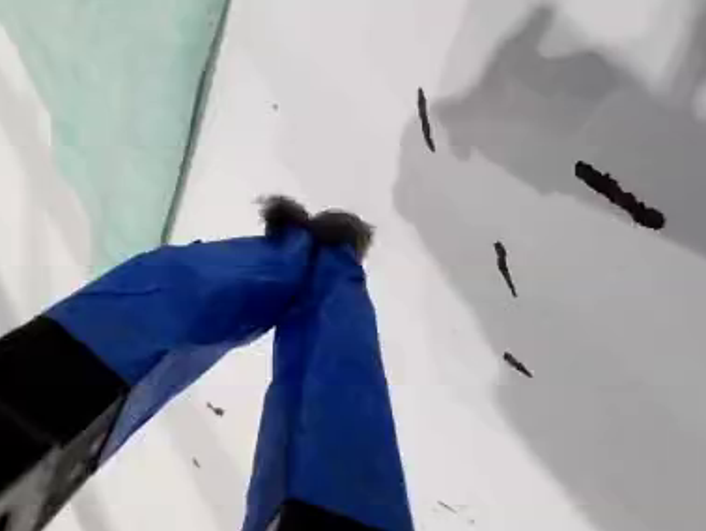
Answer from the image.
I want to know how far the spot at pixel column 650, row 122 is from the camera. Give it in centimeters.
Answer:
12.5 centimeters
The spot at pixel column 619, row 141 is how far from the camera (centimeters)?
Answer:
12.9 centimeters
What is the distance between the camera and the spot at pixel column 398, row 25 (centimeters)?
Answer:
16.1 centimeters
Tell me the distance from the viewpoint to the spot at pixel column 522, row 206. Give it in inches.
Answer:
5.8 inches
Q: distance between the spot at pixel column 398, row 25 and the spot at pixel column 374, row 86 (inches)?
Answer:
0.5 inches
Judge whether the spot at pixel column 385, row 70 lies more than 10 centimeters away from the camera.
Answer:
Yes
